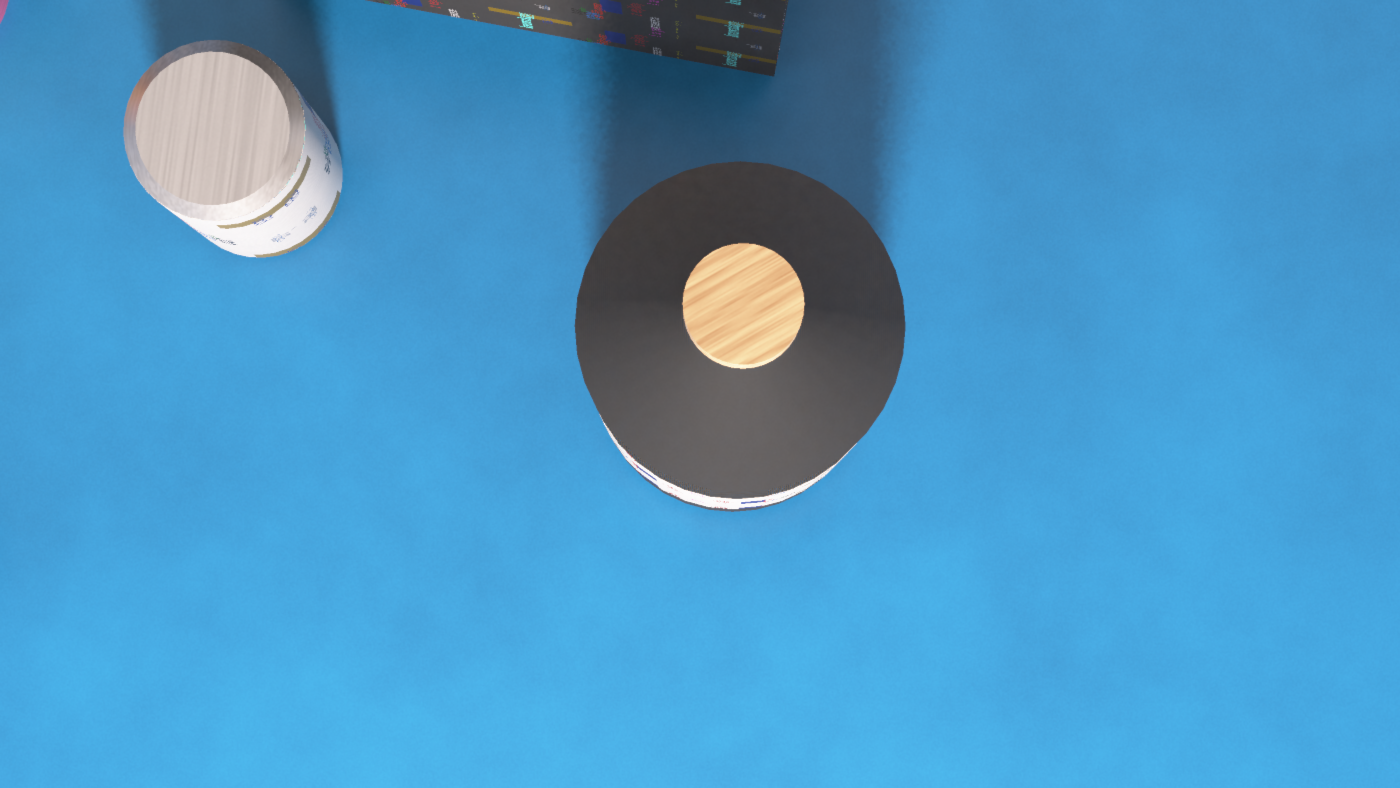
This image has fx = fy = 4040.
The bottle near (x=739, y=333) is roughly 89 mm across.
Out of the bottle near (x=739, y=333) and the can, closest to the camera is the bottle.
The distance from the can near (x=233, y=148) to the bottle near (x=739, y=333) is 238 mm.
